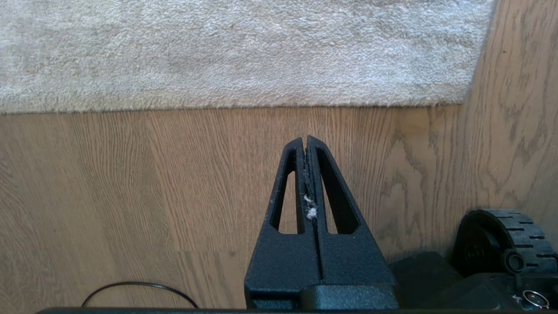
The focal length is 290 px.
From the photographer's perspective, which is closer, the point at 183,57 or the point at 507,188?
the point at 183,57

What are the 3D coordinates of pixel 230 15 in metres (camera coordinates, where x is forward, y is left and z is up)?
(0.380, 0.064, 0.187)

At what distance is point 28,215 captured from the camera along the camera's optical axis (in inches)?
21.20

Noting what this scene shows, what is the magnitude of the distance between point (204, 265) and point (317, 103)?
38.6cm

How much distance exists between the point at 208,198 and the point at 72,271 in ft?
1.17

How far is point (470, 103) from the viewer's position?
1.400 ft

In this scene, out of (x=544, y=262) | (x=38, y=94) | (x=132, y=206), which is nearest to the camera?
(x=544, y=262)

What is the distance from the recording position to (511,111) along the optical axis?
42.8 centimetres

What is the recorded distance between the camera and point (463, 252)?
19.24 inches

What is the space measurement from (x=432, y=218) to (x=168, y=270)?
20.36 inches

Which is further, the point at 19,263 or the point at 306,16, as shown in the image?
the point at 19,263

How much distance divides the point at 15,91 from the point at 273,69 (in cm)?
39.4

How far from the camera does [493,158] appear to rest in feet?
1.51

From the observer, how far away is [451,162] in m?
0.47

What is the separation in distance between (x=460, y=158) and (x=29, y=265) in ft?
2.79

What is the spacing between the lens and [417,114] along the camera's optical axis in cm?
43.5

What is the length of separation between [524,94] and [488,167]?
12.1 cm

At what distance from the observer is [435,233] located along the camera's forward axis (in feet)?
1.71

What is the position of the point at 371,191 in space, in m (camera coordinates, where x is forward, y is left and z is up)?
(0.489, -0.158, -0.060)

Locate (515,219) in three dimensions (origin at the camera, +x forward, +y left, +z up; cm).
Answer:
(41.6, -35.0, -9.2)

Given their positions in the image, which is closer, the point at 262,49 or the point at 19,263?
the point at 262,49

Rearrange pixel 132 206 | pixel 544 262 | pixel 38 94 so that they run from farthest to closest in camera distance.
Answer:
pixel 132 206 → pixel 38 94 → pixel 544 262

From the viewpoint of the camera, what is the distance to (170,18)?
1.257 feet
